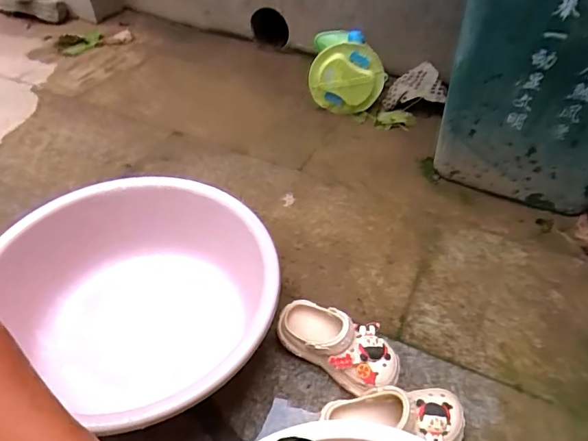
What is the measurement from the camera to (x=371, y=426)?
18.49 inches

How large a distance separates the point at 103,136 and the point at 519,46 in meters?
0.83

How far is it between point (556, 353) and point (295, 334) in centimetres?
37.6

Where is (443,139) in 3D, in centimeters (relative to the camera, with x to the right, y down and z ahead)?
(28.2, -15.4, 87.4)

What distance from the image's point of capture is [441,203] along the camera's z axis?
87.7 cm

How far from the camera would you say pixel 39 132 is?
1.02 metres

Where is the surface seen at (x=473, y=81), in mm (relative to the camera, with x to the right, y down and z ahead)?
(299, -232, 768)

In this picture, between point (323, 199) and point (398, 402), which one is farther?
point (323, 199)

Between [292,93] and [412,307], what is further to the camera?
[292,93]

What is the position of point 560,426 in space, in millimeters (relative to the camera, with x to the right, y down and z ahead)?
(341, 263, 590)

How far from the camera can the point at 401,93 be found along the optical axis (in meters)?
1.07

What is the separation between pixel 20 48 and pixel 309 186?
96.7 cm

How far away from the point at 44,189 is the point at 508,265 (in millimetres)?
865

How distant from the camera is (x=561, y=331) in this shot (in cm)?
68.7

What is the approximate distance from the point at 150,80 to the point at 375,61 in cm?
56.7

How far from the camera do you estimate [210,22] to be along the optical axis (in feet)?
4.52

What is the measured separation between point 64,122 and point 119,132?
0.446 feet

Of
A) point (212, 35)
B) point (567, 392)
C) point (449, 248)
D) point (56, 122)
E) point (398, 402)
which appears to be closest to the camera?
point (398, 402)

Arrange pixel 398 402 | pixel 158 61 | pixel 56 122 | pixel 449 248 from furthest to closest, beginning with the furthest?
pixel 158 61
pixel 56 122
pixel 449 248
pixel 398 402

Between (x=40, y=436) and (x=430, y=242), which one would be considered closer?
(x=40, y=436)

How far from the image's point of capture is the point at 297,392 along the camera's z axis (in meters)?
0.62

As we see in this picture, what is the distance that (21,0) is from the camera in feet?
4.42

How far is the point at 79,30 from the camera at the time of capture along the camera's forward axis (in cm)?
131.8
